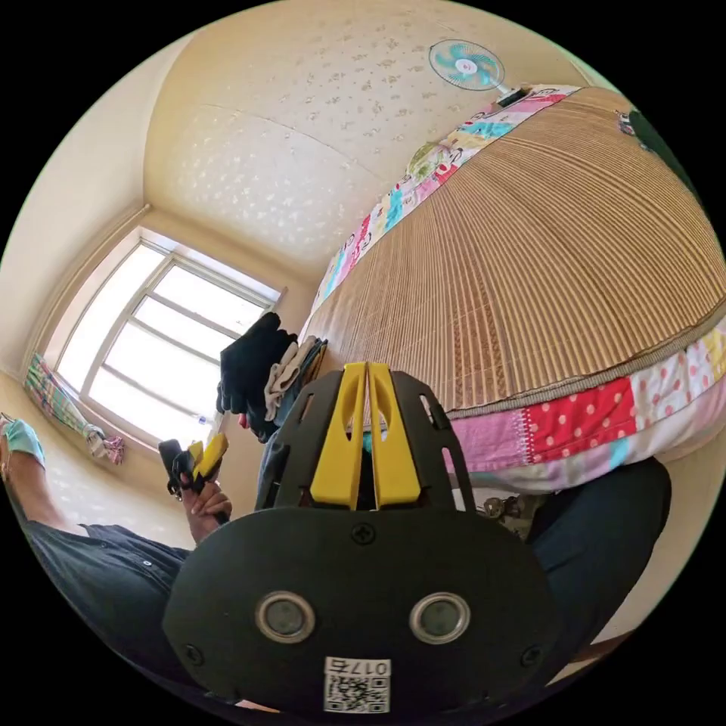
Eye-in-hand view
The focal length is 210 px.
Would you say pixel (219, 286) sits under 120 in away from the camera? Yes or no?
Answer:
Yes
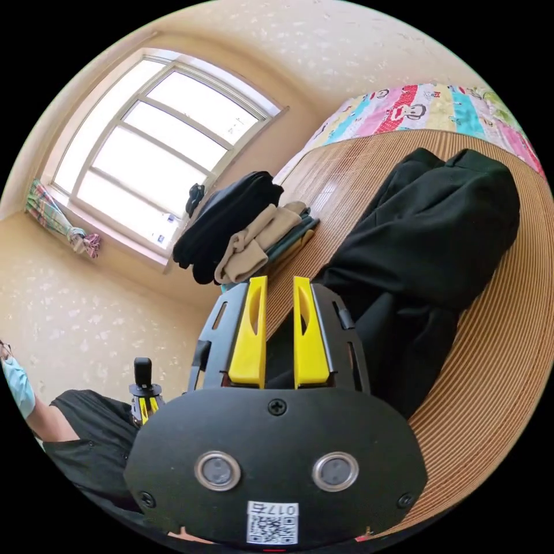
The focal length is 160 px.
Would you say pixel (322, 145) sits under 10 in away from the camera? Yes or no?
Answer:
No
